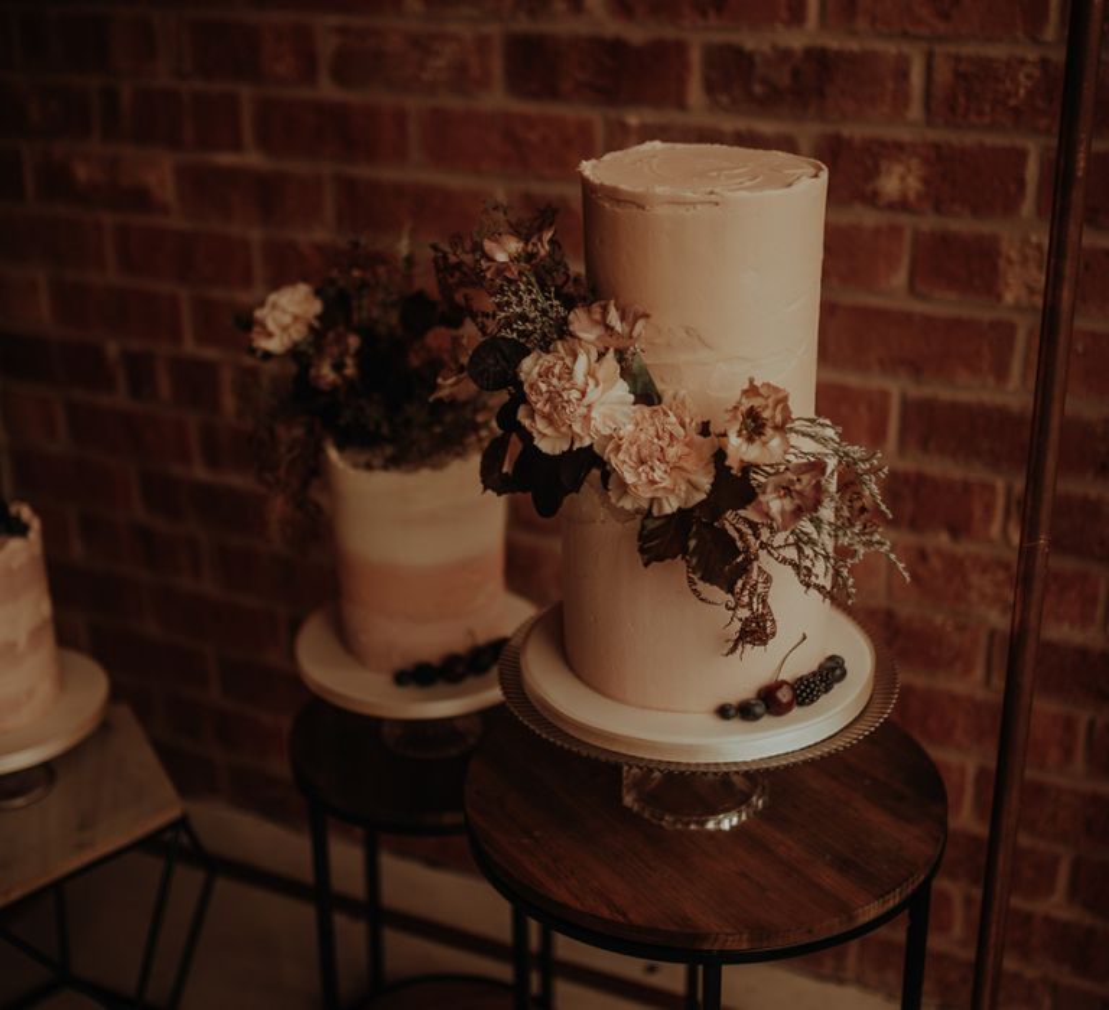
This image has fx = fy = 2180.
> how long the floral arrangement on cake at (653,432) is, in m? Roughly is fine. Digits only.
0.3
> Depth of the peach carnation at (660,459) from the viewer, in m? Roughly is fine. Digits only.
1.4
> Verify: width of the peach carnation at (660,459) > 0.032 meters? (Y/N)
Y
